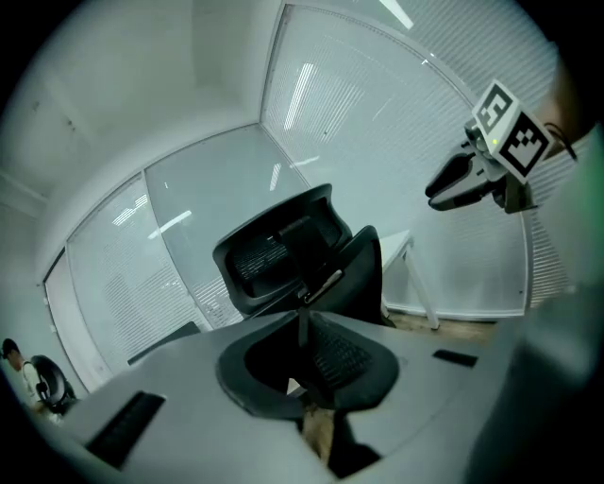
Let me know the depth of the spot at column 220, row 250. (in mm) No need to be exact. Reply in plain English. The camera is 240 mm from the spot at column 220, row 250.
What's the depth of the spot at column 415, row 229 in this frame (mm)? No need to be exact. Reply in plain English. Depth: 691 mm.
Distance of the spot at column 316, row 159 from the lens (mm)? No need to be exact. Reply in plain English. Its depth is about 1026 mm.
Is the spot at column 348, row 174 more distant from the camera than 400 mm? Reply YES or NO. YES.
